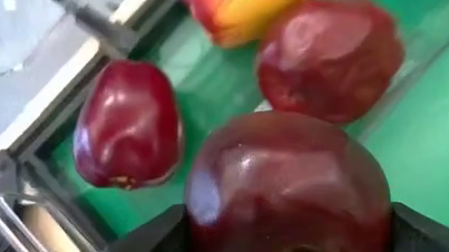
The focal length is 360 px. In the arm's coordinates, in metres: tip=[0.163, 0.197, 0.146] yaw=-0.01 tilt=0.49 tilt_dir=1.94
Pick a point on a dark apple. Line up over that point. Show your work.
Dark apple: at (286, 224)
Going straight down, the gripper lands at: (289, 223)
Error right in the image ≈ 0.001 m
Error up in the image ≈ 0.001 m
Image right, in the arm's axes = (cos(yaw), sin(yaw)) = (cos(-0.01), sin(-0.01)) = (1.000, -0.010)
Image up, in the arm's axes = (-sin(yaw), cos(yaw)) = (0.010, 1.000)
Move = error right · image right + error up · image up = 0.001 · (1.000, -0.010) + 0.001 · (0.010, 1.000) = (0.001, 0.001) m
Goal = tip + move = (0.163, 0.197) + (0.001, 0.001) = (0.164, 0.198) m
Length of the move = √(0.001² + 0.001²) = 0.001 m
Lined up before moving (within 0.02 m)? 0.001 < 0.02, so yes
